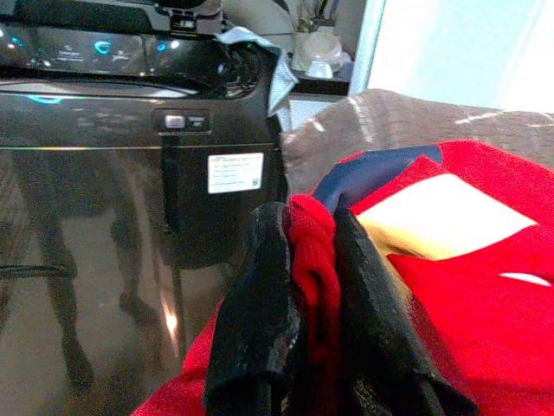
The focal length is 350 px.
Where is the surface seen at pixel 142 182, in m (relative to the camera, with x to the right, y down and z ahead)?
(-0.144, -0.024, 0.379)

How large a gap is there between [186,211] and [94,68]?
1.460 feet

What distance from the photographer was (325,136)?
5.45 inches

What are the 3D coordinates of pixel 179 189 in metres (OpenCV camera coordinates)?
(-0.107, -0.017, 0.392)

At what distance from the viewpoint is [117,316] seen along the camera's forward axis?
1.501 feet

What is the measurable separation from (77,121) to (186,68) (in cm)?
40.0

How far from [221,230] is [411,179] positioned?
34.7 centimetres

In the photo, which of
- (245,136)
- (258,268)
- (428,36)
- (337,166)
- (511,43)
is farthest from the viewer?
(245,136)

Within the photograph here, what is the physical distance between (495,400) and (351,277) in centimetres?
3.7

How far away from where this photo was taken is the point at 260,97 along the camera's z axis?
14.96 inches

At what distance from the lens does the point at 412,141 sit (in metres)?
0.128

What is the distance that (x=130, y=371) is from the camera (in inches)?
20.30

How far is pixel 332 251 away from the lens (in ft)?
0.233

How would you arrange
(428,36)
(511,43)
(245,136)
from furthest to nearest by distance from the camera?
(245,136) → (428,36) → (511,43)

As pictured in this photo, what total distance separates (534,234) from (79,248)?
42.3cm

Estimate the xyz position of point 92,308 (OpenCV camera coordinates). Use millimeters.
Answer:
(-232, 132, 442)

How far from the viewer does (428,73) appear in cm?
29.4

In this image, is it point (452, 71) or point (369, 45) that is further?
point (369, 45)

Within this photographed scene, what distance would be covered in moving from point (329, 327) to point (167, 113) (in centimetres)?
33.5

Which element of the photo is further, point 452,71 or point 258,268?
point 452,71

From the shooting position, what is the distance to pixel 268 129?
39.0 centimetres

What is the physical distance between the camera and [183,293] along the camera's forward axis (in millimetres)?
463

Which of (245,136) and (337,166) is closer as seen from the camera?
(337,166)
